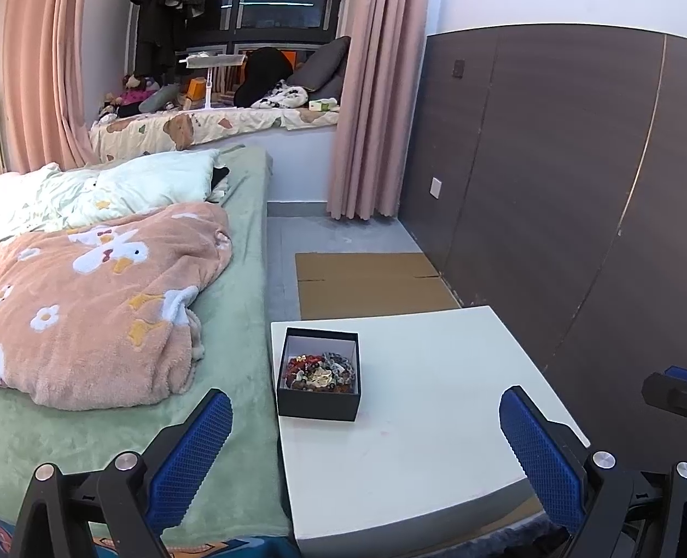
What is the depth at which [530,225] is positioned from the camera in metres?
0.98

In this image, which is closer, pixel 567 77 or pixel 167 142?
pixel 567 77

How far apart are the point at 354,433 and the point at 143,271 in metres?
0.46

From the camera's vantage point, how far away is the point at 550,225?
88.8 cm

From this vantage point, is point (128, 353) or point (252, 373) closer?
point (128, 353)

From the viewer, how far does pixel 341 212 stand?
1.93 m

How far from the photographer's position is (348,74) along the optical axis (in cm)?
152.4

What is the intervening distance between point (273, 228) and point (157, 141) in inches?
35.03

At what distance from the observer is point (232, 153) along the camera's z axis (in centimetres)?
154.8

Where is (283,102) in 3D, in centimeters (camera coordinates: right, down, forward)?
(-36.9, -104.9, 178.5)

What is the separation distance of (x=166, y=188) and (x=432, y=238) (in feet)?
4.20

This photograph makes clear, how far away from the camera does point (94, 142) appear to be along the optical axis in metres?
1.47

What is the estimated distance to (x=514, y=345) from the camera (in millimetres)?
571

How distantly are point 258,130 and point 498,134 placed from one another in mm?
1266

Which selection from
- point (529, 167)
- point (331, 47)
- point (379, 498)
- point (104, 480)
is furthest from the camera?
point (331, 47)

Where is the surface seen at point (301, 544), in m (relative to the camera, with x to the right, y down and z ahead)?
(-0.055, 0.303, 0.296)

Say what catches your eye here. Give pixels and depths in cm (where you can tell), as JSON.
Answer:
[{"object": "dark panelled wall", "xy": [610, 209], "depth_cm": 65.4}, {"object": "bed", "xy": [45, 443]}, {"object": "low white table", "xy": [430, 417], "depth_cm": 44.0}, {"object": "pink flowered blanket", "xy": [74, 307], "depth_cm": 43.1}, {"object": "small black box", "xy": [319, 374], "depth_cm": 45.9}]

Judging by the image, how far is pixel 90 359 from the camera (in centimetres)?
36.6
